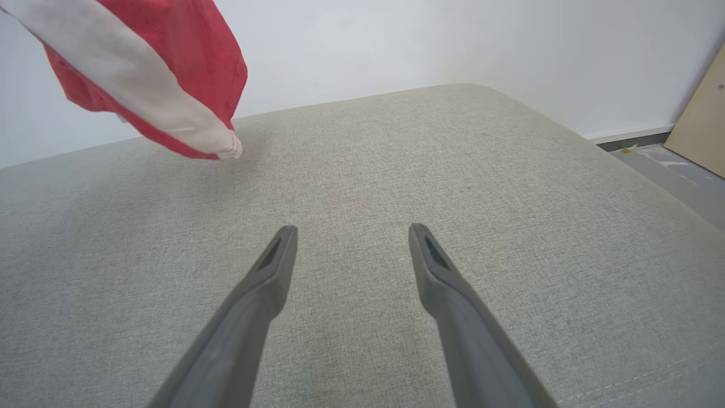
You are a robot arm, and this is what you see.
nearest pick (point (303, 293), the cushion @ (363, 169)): Point (303, 293).
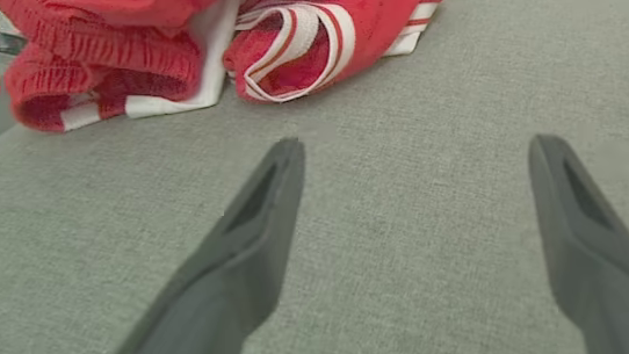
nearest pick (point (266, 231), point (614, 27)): Point (266, 231).
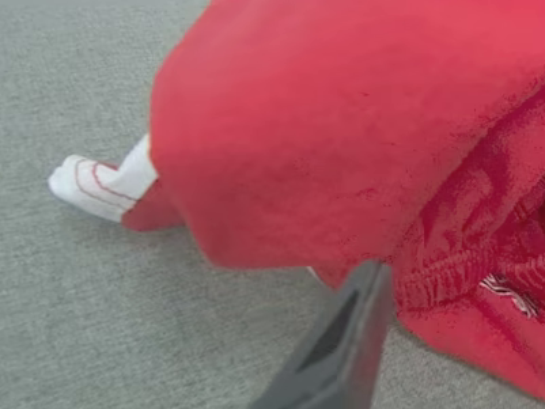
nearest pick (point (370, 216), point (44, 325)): Point (370, 216).
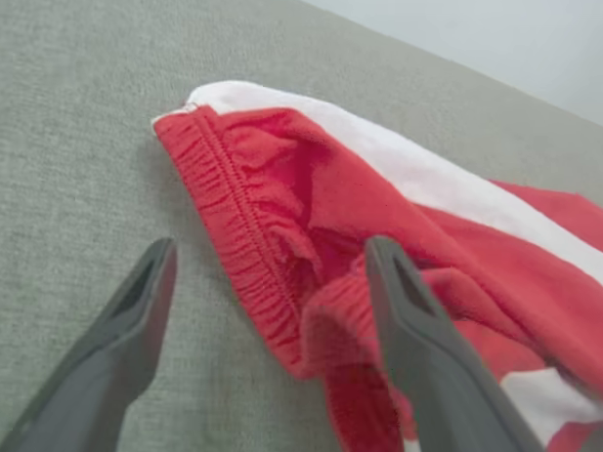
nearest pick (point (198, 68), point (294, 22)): Point (198, 68).
